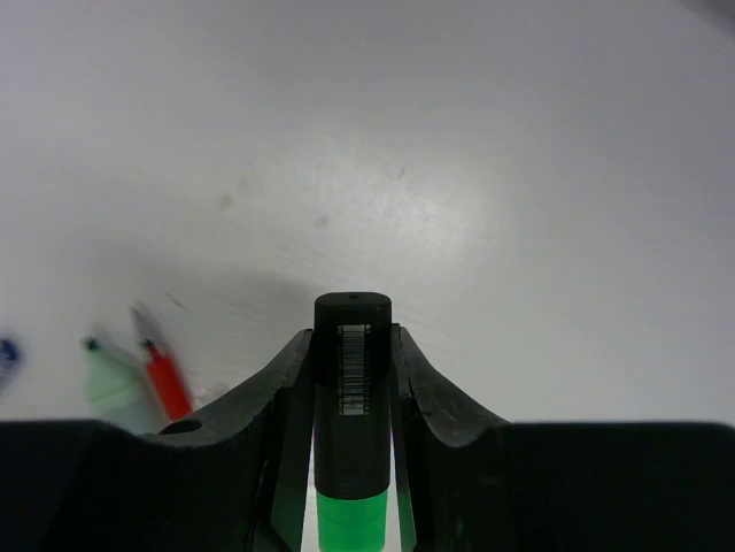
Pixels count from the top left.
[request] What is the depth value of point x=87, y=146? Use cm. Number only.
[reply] 19.3
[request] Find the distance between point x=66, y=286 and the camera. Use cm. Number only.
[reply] 19.8
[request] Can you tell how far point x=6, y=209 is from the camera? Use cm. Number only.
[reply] 19.0
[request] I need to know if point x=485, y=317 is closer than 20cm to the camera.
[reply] No.
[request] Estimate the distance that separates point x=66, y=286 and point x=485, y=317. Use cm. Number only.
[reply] 20.3
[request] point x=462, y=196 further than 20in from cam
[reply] No.
